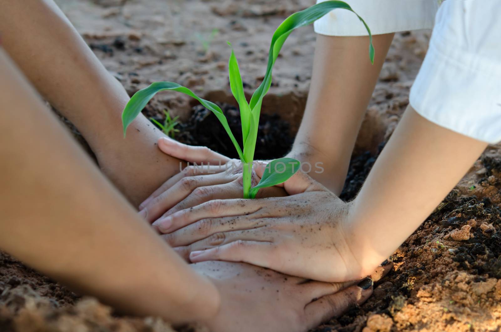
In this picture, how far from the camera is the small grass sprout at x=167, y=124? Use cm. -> 62.8 cm
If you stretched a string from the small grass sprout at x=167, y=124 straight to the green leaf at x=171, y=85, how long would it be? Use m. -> 0.176 m
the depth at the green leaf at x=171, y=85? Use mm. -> 454 mm
